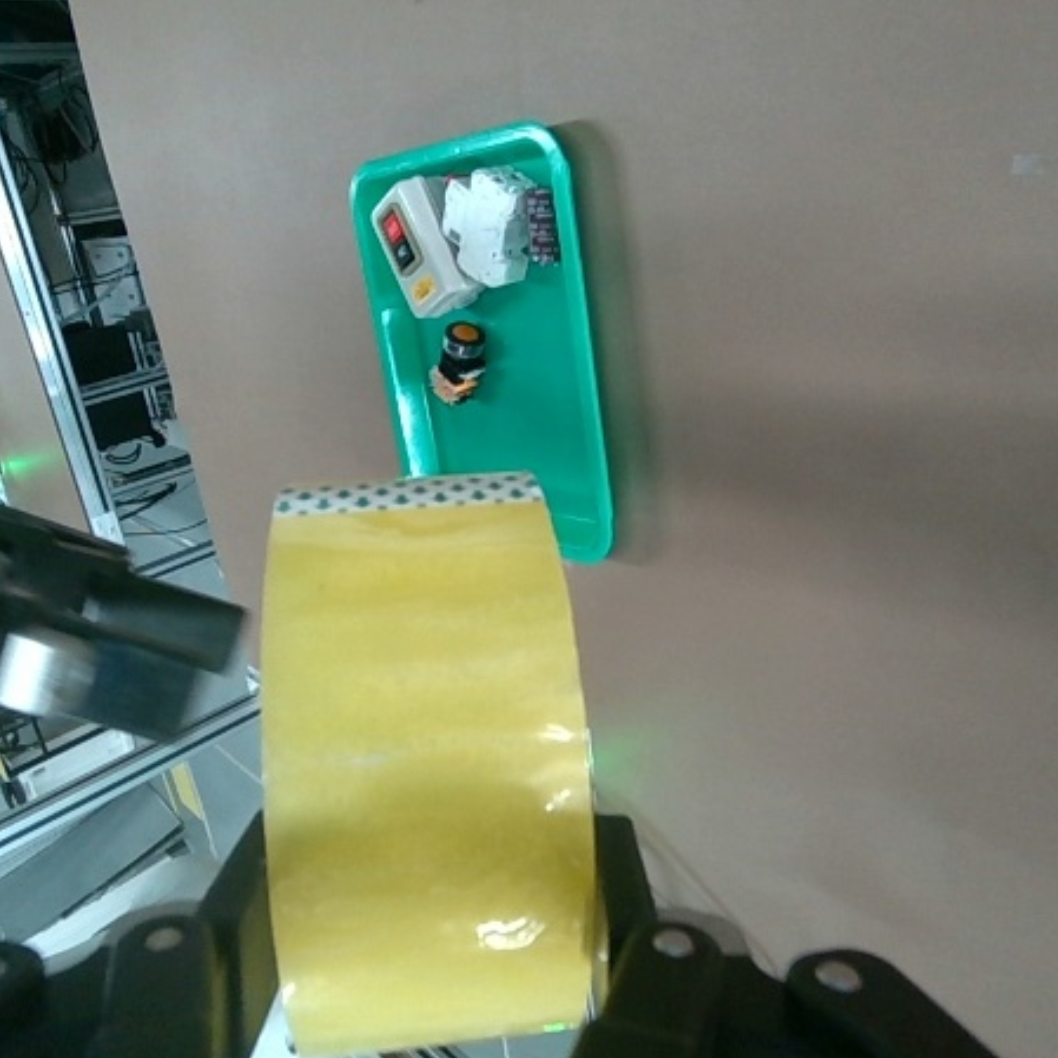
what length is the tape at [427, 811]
In the real world, the longest dimension of the tape at [427, 811] is about 9.6 centimetres.
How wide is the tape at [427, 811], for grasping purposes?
To fit around the tape at [427, 811], the fingers should spread 5.1 centimetres.
